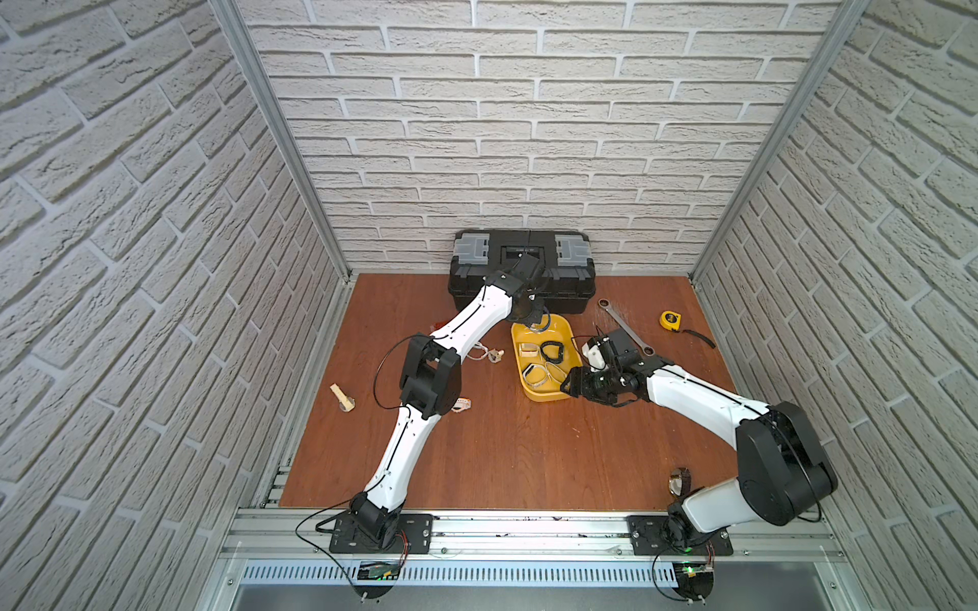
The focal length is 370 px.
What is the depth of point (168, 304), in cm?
59.9
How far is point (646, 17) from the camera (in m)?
0.730
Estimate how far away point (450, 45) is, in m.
0.764
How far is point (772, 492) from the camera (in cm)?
43.9
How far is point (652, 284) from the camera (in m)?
1.221
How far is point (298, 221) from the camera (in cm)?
99.7
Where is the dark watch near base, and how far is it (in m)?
(680, 481), 0.777 m
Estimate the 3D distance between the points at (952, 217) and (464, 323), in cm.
75.8
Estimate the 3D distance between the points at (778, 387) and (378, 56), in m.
1.198
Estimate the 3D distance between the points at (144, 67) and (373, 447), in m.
0.793
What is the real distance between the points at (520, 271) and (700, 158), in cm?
59.5
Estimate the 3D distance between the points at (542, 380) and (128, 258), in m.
0.821
